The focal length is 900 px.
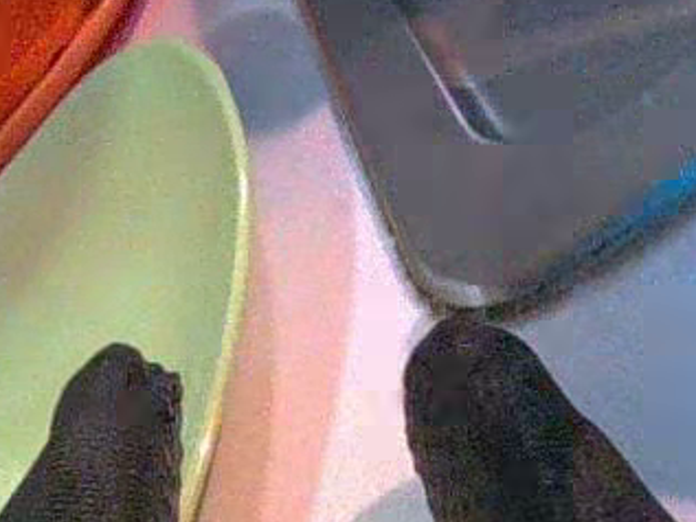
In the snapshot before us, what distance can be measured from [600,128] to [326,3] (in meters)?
0.102

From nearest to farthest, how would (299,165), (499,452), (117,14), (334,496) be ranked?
(499,452)
(334,496)
(299,165)
(117,14)

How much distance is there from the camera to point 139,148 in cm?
22.7

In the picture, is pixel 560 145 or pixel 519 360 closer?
pixel 519 360

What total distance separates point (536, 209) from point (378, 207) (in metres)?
0.035

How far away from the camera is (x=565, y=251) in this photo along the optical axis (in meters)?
0.135

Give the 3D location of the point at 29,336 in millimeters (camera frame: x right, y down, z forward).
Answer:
(-87, 21, 232)

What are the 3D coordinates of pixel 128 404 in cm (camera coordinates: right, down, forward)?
(-2.1, 1.4, 8.4)

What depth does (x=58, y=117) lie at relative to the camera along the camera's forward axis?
0.855 ft

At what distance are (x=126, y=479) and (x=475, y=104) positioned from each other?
0.115m

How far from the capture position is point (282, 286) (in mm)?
176

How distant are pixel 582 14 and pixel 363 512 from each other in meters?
0.095

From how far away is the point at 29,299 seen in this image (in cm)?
24.3

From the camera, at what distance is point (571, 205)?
14.0cm

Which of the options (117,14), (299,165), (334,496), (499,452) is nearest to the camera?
(499,452)

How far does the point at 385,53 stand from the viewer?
0.641 feet

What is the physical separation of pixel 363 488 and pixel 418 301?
0.032 m

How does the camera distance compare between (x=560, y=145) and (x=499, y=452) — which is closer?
(x=499, y=452)

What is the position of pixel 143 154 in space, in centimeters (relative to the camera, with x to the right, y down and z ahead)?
(-5.2, -2.7, 22.4)

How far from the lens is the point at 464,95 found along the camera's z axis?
172 mm

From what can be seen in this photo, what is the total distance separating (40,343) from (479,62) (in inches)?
5.18

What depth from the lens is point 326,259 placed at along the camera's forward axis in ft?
0.564

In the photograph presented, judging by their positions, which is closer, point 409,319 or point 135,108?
point 409,319
